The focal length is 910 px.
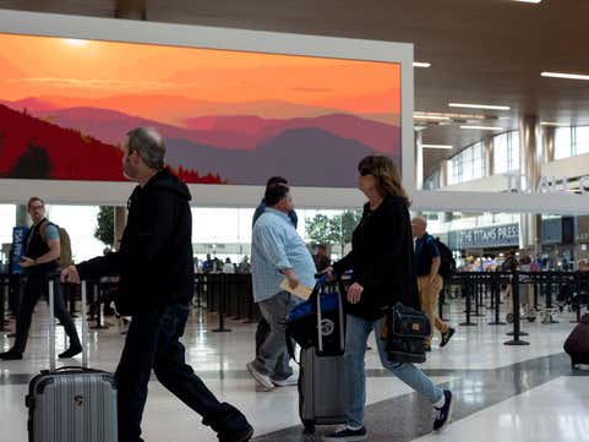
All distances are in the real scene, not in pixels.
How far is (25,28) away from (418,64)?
13302 millimetres

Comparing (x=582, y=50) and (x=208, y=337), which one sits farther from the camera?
(x=582, y=50)

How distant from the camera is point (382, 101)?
593 inches

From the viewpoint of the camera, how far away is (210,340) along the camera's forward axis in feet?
37.9

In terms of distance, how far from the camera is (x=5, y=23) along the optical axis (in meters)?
13.6

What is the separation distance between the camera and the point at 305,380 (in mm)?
5110

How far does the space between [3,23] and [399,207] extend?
34.3 ft

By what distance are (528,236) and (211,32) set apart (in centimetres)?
1211

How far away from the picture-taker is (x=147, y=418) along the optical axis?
5614mm

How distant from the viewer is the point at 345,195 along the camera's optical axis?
1487 centimetres

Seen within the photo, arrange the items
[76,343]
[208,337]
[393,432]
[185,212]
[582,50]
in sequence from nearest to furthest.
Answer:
[185,212]
[393,432]
[76,343]
[208,337]
[582,50]

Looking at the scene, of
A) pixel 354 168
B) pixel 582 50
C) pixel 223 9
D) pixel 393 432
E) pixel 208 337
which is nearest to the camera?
pixel 393 432

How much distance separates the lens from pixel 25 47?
13670 mm

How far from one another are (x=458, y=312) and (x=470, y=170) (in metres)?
31.4

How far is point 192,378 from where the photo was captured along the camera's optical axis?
172 inches

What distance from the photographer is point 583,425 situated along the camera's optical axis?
5181mm

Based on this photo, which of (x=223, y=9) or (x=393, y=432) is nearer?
(x=393, y=432)

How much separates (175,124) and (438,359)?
7.01 m

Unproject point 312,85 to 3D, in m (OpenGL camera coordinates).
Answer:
(0.30, 2.22, -14.91)

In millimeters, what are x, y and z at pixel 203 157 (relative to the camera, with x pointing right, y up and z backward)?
(-1444, 1016, -14609)

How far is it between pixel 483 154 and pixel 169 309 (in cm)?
4412

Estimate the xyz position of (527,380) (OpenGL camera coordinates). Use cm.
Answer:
(187, -128, -727)

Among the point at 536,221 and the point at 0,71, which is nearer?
the point at 0,71
